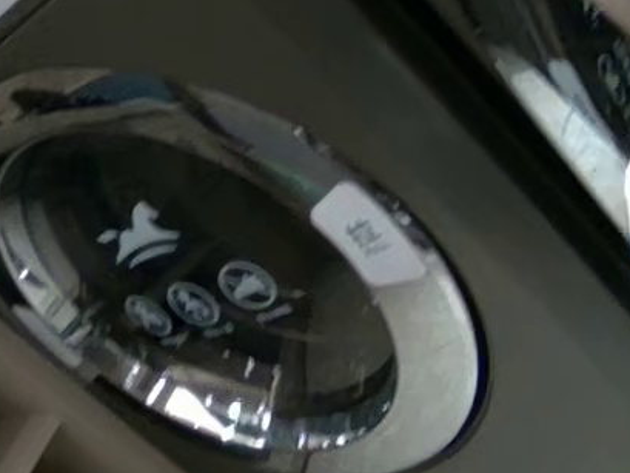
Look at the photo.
the spot at (x=127, y=102) or the spot at (x=54, y=230) in front: the spot at (x=127, y=102)
the spot at (x=97, y=196) to the spot at (x=210, y=213) dist: 107mm
the spot at (x=97, y=196) z-depth: 862mm
the spot at (x=54, y=230) / the spot at (x=127, y=102) distance: 223mm
the spot at (x=210, y=213) observed depth: 832mm
